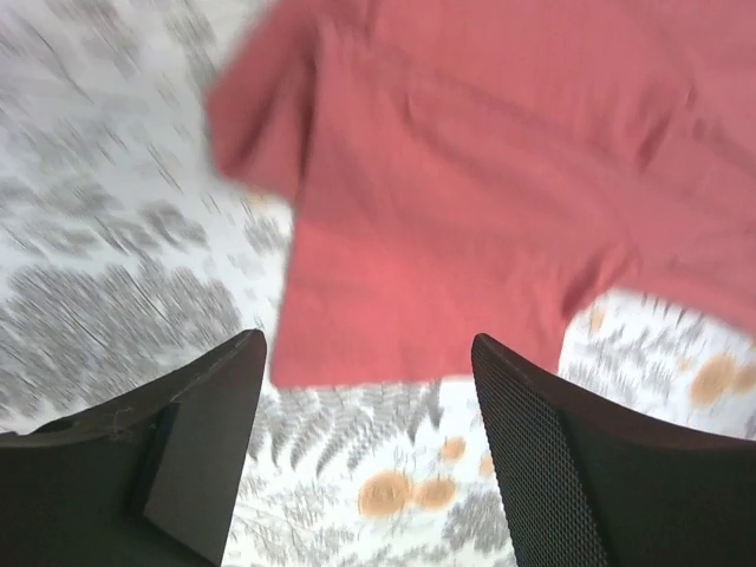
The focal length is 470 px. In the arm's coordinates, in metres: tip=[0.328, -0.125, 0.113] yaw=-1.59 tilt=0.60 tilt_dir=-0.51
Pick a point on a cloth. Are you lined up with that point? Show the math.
Cloth: at (489, 162)
Where the gripper would land if it went straight down: (306, 255)
Offset right in the image ≈ 0.099 m
Offset up in the image ≈ 0.045 m
Image right, in the arm's axes = (cos(yaw), sin(yaw)) = (cos(-1.59), sin(-1.59)) = (-0.019, -1.000)
Image up, in the arm's axes = (-sin(yaw), cos(yaw)) = (1.000, -0.019)
Move = offset right × image right + offset up × image up = 0.099 × (-0.019, -1.000) + 0.045 × (1.000, -0.019) = (0.043, -0.100) m
Goal = tip + move = (0.328, -0.125) + (0.043, -0.100) = (0.371, -0.225) m
Length of the move = √(0.043² + (-0.100)²) = 0.109 m
Lined up (within 0.02 m)? 0.109 ≥ 0.02, so no
